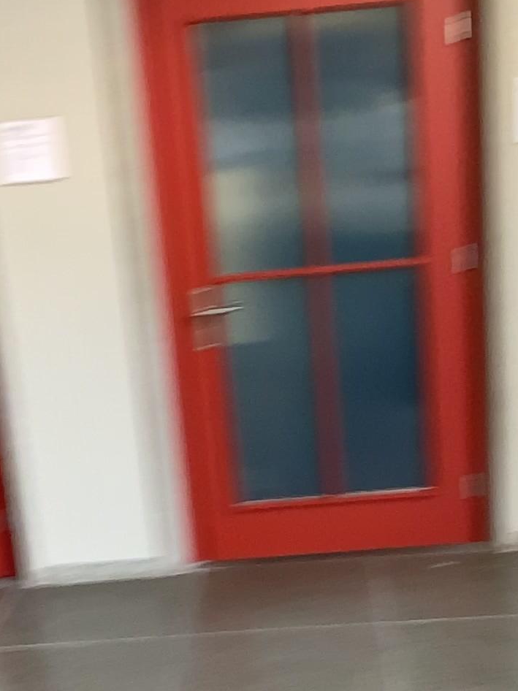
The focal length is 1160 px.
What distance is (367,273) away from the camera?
4.31m

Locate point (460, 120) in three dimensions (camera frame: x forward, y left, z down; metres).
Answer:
(4.21, -0.71, -0.79)

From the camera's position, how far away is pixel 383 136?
426cm

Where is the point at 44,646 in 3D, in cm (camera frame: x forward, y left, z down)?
(384, 73, 101)

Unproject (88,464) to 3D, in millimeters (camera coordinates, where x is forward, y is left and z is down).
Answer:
(4393, 652, 454)

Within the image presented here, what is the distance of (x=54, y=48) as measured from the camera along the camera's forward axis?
415 centimetres

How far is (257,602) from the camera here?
13.4 feet

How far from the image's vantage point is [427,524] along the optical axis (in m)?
4.44

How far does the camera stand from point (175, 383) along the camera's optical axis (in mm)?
4404

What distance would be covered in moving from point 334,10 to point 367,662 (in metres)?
2.24

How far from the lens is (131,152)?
4224 millimetres

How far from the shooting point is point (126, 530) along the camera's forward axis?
14.6 ft

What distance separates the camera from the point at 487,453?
14.3 ft
